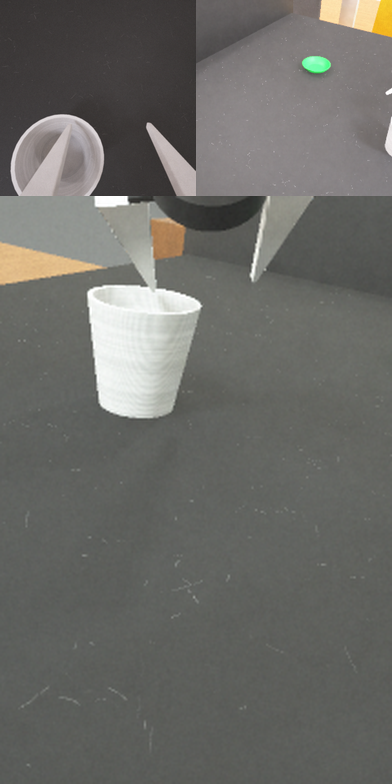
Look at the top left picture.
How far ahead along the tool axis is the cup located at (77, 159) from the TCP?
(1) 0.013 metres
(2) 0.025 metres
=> (2)
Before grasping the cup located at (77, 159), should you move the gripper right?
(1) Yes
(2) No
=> (2)
